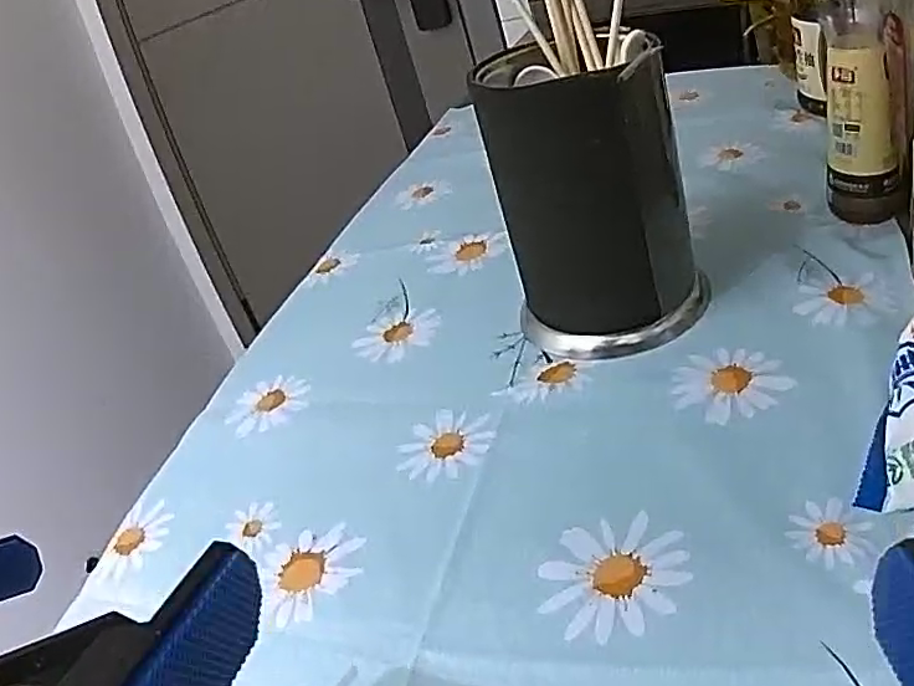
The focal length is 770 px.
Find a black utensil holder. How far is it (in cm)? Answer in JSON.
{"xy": [580, 152], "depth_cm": 37.8}
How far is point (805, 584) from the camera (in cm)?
28.5
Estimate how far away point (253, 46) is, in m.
1.453
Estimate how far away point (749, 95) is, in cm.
75.4
